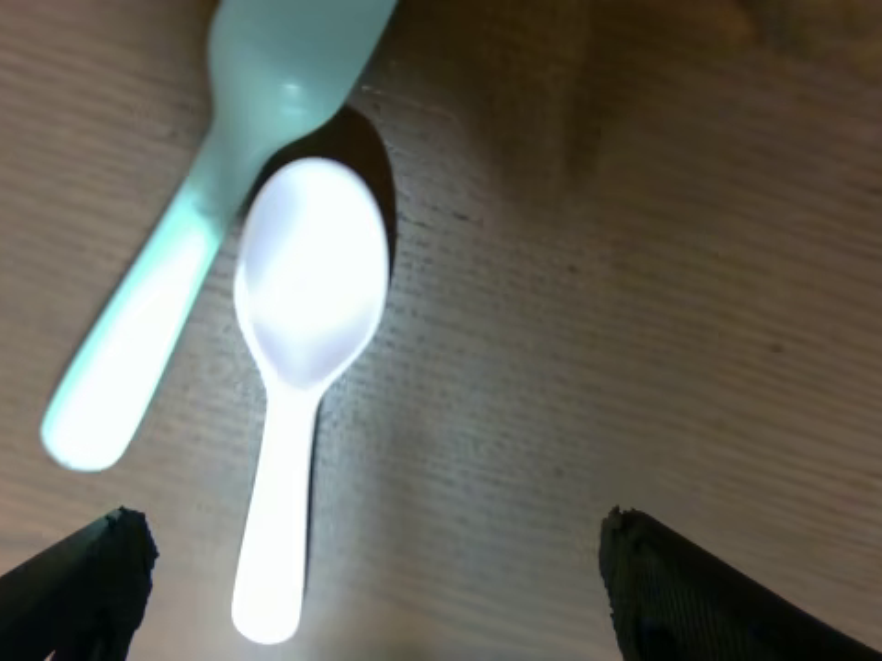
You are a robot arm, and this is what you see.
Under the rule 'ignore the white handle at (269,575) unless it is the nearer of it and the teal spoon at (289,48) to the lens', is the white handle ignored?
Yes.

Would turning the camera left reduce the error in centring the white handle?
Yes.

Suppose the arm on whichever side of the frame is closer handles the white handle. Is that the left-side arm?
Yes.

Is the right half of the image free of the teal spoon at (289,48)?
Yes.

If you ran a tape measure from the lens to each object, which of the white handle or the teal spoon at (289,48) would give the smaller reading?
The teal spoon.

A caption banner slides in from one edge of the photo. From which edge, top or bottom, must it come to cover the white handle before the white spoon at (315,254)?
Bottom.

